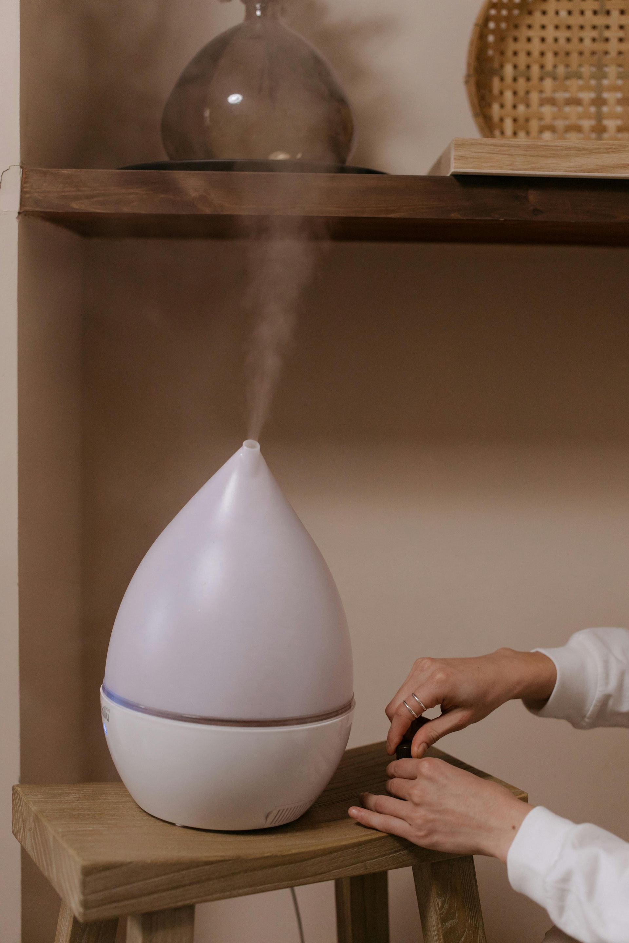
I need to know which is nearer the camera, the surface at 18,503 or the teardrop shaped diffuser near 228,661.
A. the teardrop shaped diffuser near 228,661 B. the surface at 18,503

A. the teardrop shaped diffuser near 228,661

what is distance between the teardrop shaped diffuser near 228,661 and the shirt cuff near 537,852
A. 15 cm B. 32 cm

B. 32 cm

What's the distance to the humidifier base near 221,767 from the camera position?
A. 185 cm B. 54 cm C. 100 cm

C. 100 cm

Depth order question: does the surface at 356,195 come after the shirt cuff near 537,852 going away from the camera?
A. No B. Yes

B. Yes

